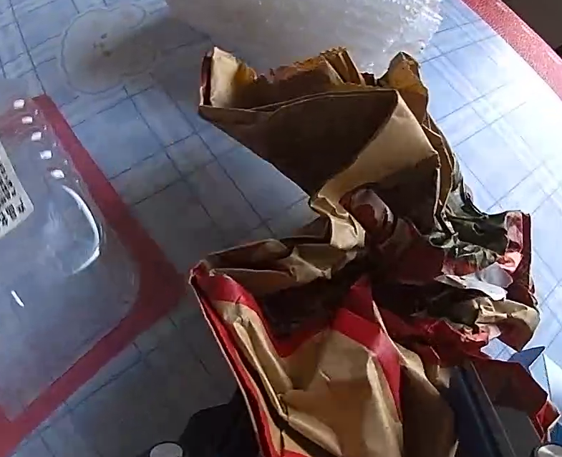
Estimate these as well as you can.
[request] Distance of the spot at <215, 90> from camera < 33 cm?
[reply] Yes.
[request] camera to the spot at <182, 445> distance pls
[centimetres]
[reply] Around 8.1 cm.
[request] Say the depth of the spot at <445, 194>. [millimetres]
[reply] Around 123 mm.
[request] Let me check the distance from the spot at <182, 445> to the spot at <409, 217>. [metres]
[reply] Around 0.084 m.
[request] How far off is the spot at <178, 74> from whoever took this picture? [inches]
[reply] Around 7.8 in.
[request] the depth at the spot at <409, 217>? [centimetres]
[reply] Around 12.1 cm.
